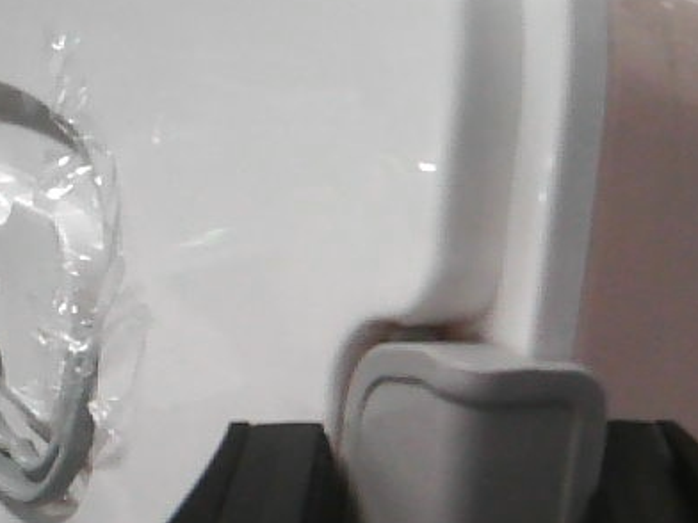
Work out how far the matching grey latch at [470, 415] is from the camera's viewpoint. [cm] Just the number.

9.6

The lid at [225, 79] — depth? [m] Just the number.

0.152

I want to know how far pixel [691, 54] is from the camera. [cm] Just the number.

14.9

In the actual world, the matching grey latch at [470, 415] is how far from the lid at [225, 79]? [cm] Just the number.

8.1

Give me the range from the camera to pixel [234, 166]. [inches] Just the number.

6.1

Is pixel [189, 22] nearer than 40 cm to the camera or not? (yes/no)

Yes.

